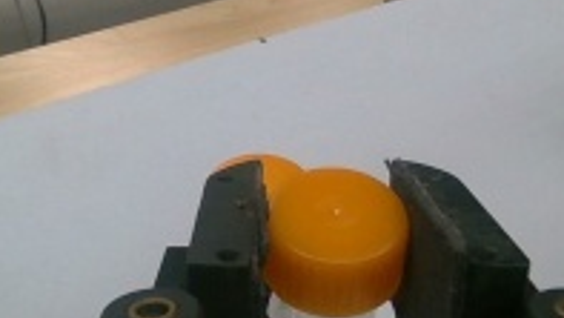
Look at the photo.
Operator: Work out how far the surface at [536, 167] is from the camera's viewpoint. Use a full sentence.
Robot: The surface at [536, 167] is at a depth of 312 mm.
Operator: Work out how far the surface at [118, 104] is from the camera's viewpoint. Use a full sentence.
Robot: The surface at [118, 104] is at a depth of 344 mm.
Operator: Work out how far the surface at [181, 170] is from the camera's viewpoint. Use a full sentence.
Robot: The surface at [181, 170] is at a depth of 303 mm.
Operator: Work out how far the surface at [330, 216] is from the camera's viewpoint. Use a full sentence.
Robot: The surface at [330, 216] is at a depth of 94 mm.
